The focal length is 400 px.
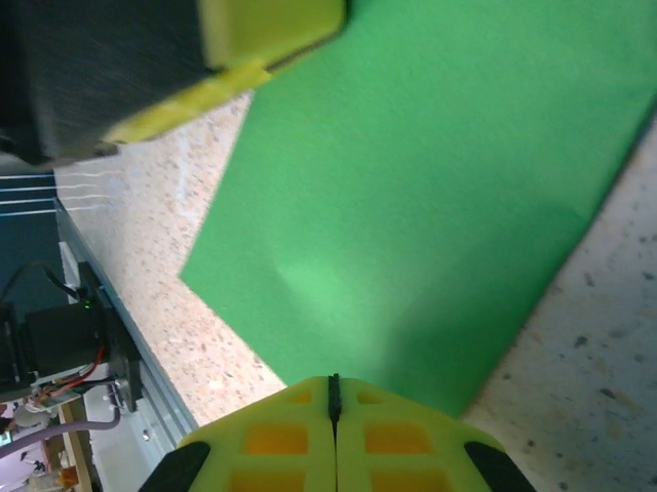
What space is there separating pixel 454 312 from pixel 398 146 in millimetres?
39

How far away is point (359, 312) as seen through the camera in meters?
0.112

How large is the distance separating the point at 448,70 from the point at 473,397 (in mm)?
69

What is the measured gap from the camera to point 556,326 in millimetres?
71

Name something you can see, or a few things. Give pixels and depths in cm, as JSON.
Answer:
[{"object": "sheet", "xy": [432, 185], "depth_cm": 8.6}]

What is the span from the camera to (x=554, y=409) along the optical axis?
74mm

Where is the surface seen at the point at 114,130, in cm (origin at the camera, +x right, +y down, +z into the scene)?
(-4.3, -2.4, 7.9)

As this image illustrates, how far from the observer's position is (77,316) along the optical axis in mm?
376

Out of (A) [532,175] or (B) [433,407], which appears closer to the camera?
(A) [532,175]

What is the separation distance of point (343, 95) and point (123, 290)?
308 mm

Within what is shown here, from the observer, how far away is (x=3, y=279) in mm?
613

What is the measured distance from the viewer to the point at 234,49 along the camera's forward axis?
0.243 ft

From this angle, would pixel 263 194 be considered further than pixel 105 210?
No

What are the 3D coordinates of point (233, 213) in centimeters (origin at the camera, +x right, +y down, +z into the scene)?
(-3.8, -1.5, 16.0)

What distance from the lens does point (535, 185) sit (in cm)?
7.0

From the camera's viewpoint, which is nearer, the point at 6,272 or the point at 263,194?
the point at 263,194

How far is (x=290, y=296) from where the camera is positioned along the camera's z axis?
0.453ft
